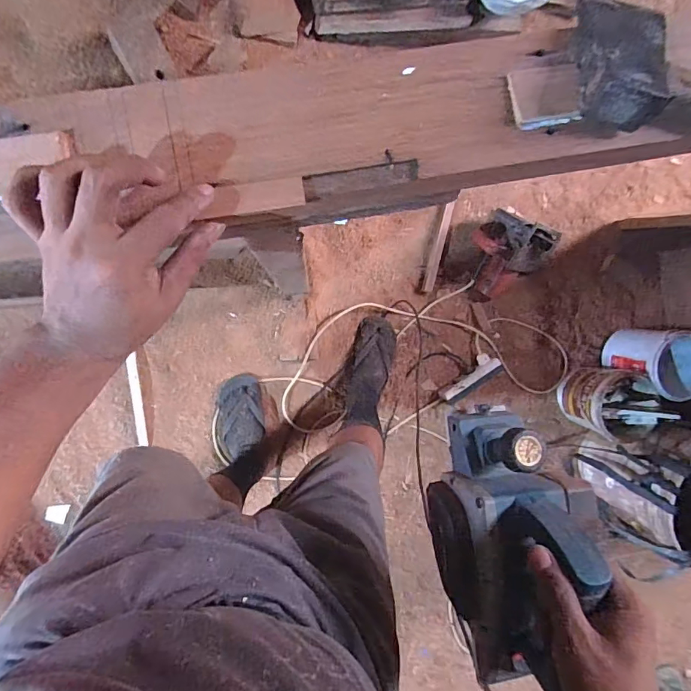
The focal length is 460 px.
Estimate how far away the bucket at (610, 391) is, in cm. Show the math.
Endpoints: (555, 399), (653, 399)
Actual span ≈ 27.2 cm
Span in the image = 653 − 555 = 98 px
Depth = focal length × actual span ÷ span in the image = 460 × 27.2 ÷ 98 = 127.7 cm
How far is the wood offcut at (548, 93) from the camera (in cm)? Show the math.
Endpoints: (509, 102), (580, 92)
Actual span ≈ 5.5 cm
Span in the image = √((580 − 509)² + (102 − 92)²) = 72 px
Depth = focal length × actual span ÷ span in the image = 460 × 5.5 ÷ 72 = 35.1 cm
